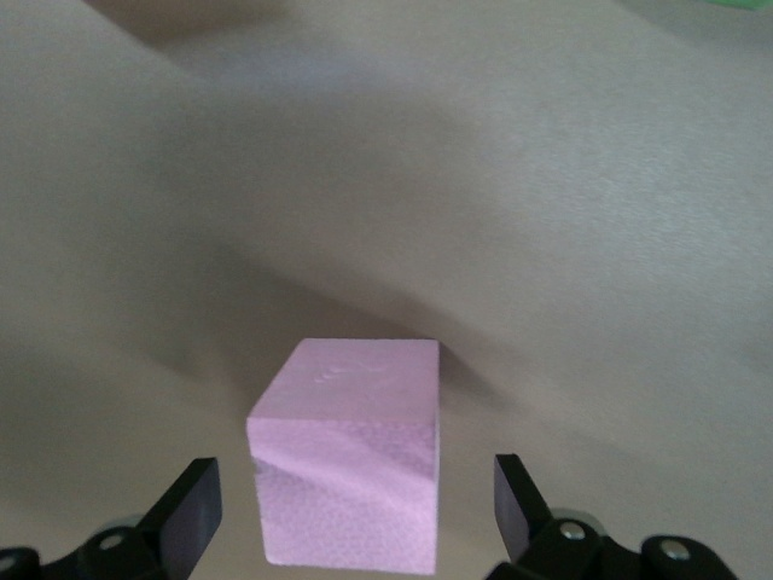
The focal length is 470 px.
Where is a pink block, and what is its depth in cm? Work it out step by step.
Location: (342, 429)
Opposite edges: (252, 455), (437, 456)
Span in pixels = √((437 - 252)² + (456 - 455)²) = 185 px
Actual span ≈ 5.6 cm
Depth = focal length · actual span / span in pixels = 470 · 5.6 / 185 = 14.2 cm
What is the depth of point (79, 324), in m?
0.21
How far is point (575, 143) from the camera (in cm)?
16.9
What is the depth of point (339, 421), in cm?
13.8
